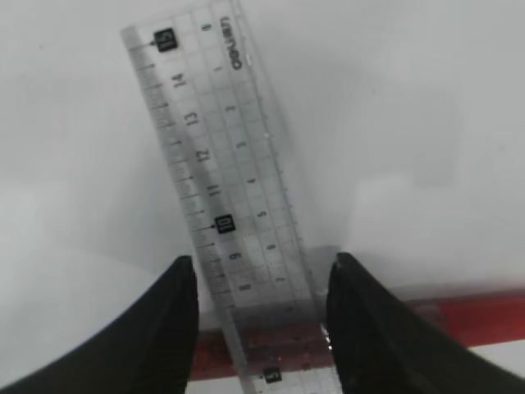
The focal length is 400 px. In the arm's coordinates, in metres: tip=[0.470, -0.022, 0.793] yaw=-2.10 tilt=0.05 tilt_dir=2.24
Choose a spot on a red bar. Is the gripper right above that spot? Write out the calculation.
Red bar: at (459, 315)
Spot straight below the gripper: (260, 266)
Gap right in the picture ≈ 0.059 m
Gap up in the picture ≈ -0.012 m
Picture right, in the arm's axes = (cos(yaw), sin(yaw)) = (cos(-2.10), sin(-2.10)) = (-0.505, -0.863)
Picture up, in the arm's axes = (-sin(yaw), cos(yaw)) = (0.863, -0.505)
Move = gap right × picture right + gap up × picture up = 0.059 × (-0.505, -0.863) + (-0.012) × (0.863, -0.505) = (-0.040, -0.045) m
Goal = tip + move = (0.470, -0.022) + (-0.040, -0.045) = (0.430, -0.067) m
Length of the move = √((-0.040)² + (-0.045)²) = 0.060 m
Lined up (within 0.02 m)? 0.060 ≥ 0.02, so no
